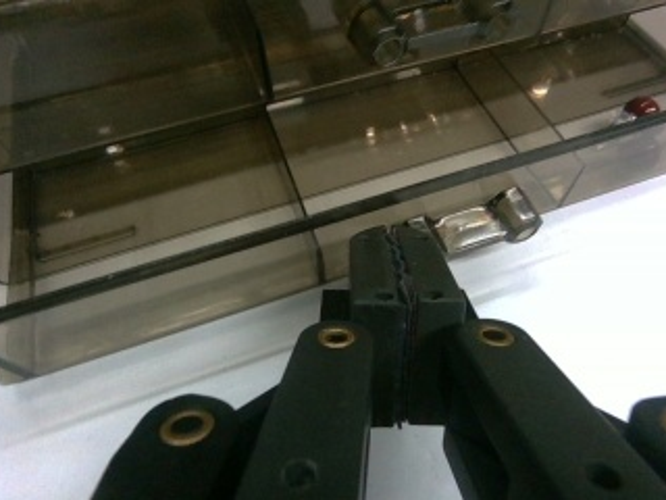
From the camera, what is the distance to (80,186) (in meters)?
0.140

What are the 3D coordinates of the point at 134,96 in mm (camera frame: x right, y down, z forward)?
(-40, -31, 92)

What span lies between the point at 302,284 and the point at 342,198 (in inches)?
1.40

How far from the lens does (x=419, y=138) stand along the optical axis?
14.5cm

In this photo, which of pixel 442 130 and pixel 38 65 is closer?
pixel 38 65

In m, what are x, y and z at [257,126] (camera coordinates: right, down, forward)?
(-0.025, -0.041, 0.150)

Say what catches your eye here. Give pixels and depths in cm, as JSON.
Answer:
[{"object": "box", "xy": [163, 196], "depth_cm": 13.7}, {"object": "small metal latch", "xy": [475, 223], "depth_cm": 9.3}]

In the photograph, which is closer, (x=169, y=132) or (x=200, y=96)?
(x=200, y=96)

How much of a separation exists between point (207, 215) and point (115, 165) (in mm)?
37

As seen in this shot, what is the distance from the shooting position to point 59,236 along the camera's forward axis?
131 millimetres

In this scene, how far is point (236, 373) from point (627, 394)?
94mm

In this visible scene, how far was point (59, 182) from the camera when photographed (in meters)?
0.141

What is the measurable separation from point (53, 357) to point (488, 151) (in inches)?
5.10

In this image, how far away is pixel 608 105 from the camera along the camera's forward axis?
0.495 ft

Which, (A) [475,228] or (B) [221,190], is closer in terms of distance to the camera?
(A) [475,228]

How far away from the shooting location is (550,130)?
14.6 centimetres

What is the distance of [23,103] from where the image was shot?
0.281 ft

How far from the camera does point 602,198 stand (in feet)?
0.436
